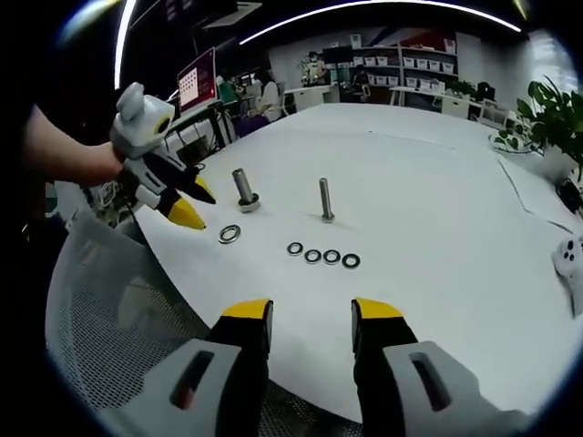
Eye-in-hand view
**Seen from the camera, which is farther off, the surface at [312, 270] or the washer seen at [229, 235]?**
The washer seen at [229, 235]

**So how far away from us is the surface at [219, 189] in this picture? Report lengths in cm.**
38.5 cm

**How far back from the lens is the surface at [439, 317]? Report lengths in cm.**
12.6 cm

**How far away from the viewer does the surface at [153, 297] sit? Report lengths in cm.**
19.1 cm

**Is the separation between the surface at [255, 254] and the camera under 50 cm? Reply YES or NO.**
YES

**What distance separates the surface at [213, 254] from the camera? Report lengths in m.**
0.240 m

